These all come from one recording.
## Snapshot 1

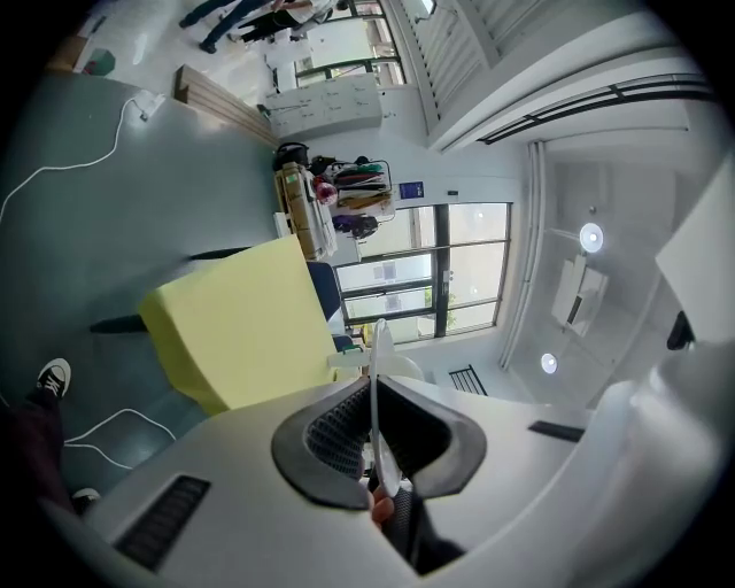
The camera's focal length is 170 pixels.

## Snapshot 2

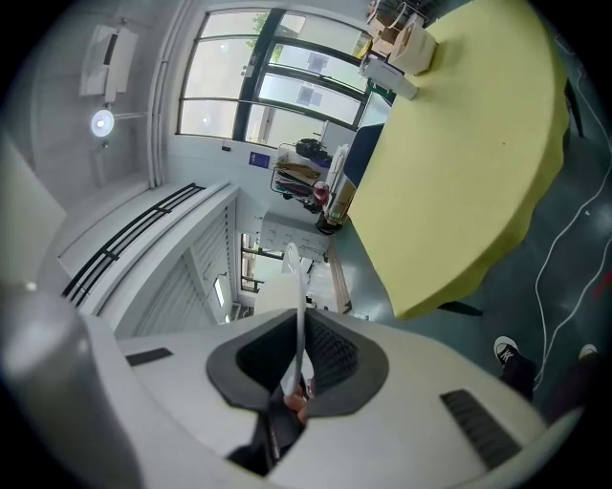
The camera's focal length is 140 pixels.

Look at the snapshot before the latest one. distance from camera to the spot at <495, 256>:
3.75 m
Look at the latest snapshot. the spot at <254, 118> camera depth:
2.54 m
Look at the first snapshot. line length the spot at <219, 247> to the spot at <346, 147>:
2.77 m
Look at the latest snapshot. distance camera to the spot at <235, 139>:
2.75 m
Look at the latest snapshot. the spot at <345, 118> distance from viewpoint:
2.53 m
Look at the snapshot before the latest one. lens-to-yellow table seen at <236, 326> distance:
0.33 m
